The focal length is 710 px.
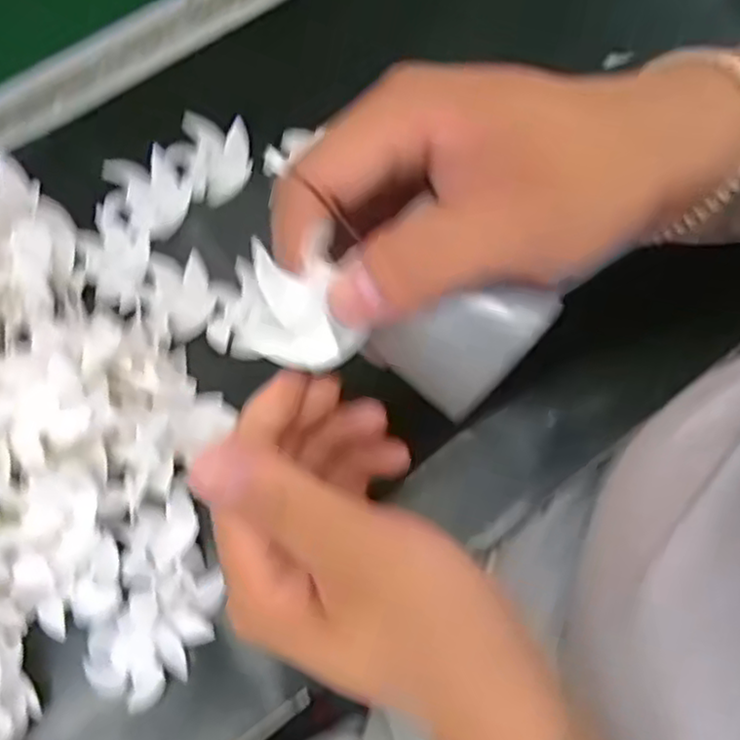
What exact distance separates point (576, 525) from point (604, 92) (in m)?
0.22

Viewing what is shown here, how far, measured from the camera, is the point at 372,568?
200 millimetres

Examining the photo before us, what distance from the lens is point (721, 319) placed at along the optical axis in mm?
408

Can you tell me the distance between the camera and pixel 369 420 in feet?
0.81

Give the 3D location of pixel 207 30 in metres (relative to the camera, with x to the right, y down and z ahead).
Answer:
(-0.090, -0.180, 0.408)

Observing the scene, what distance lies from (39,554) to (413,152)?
7.92 inches

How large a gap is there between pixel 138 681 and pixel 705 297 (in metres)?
0.34

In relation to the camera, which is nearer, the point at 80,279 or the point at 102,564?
the point at 102,564

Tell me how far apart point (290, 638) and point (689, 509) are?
176 mm

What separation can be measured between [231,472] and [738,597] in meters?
0.19

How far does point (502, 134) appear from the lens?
0.706 ft

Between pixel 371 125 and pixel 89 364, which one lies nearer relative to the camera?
pixel 371 125

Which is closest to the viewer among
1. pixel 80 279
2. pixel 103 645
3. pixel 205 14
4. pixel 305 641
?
pixel 305 641

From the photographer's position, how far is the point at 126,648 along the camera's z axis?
27.6 centimetres

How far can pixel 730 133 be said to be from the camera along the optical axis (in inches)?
9.73

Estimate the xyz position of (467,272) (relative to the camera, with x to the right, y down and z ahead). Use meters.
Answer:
(0.026, -0.026, 0.211)

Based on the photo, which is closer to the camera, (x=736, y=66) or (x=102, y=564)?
(x=736, y=66)

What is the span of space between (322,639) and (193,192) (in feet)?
0.79

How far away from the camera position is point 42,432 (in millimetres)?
275

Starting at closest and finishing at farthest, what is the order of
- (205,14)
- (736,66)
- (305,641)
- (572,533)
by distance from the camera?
(305,641)
(736,66)
(572,533)
(205,14)

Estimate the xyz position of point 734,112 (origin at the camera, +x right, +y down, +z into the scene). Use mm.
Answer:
(111, -77, 247)

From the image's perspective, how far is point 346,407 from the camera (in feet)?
0.80

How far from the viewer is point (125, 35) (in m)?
0.40
